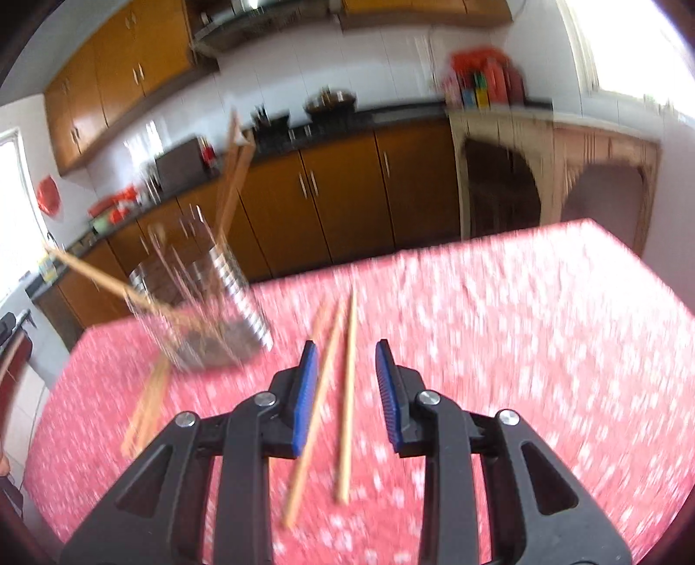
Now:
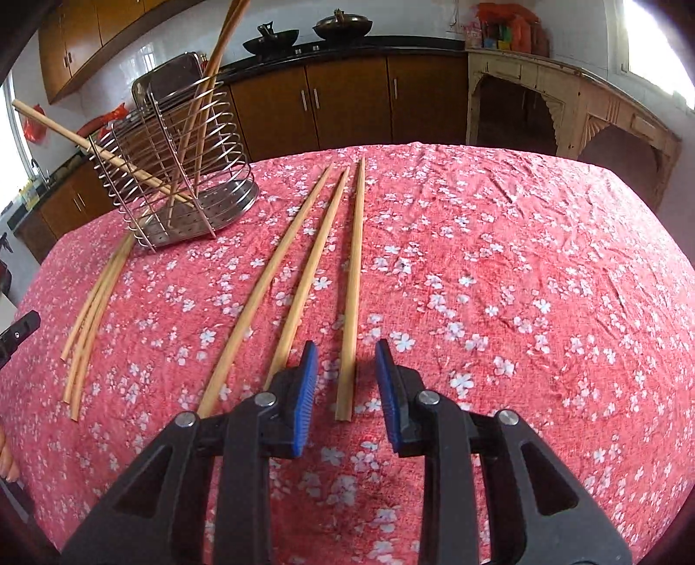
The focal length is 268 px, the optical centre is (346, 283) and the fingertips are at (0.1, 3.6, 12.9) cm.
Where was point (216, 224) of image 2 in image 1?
[242, 357]
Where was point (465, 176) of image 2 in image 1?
[441, 291]
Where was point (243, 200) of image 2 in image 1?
[259, 333]
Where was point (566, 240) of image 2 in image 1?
[529, 344]
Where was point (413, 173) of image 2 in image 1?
[395, 300]
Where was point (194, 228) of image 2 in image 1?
[224, 359]
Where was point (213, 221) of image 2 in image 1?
[239, 354]
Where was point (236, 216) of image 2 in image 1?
[256, 348]
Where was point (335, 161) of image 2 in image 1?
[332, 292]
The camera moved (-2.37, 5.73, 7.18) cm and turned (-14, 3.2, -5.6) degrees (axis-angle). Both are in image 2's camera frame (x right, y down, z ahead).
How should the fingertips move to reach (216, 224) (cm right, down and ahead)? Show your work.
Same point in image 1: (242, 357)
Lens distortion: too large to triangulate
Estimated depth ≈ 21.4 cm
Right of the camera ≈ -11.5 cm
Down from the camera ≈ -5.3 cm
From the fingertips = (right, down, depth) - fingertips = (-11.5, -5.3, 21.4) - (0.1, 3.6, 12.9) = (-11.6, -8.9, 8.5) cm
Would closing now pinch that exact spot? no
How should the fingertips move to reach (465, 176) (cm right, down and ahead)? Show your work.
Same point in image 1: (441, 291)
Lens distortion: too large to triangulate
Estimated depth ≈ 24.3 cm
Right of the camera ≈ 12.4 cm
Down from the camera ≈ -11.2 cm
From the fingertips = (right, down, depth) - fingertips = (12.4, -11.2, 24.3) - (0.1, 3.6, 12.9) = (12.3, -14.8, 11.4) cm
Would closing now pinch that exact spot? no
